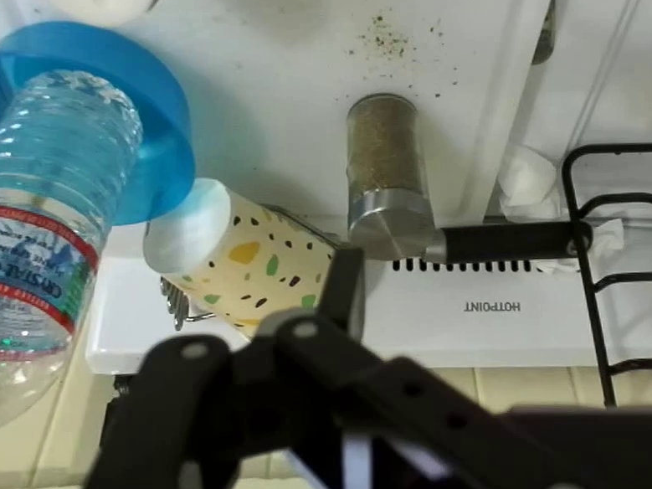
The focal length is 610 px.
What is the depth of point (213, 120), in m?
0.36
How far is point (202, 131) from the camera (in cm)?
37.0
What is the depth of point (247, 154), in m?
0.39
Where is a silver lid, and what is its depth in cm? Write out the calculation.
Pixel: (390, 214)
Edge pixels: (349, 224), (433, 224)
Apparent span = 433 − 349 = 84 px
True span ≈ 4.3 cm
Distance from the camera = focal length × true span / apparent span = 610 × 4.3 / 84 = 31.2 cm
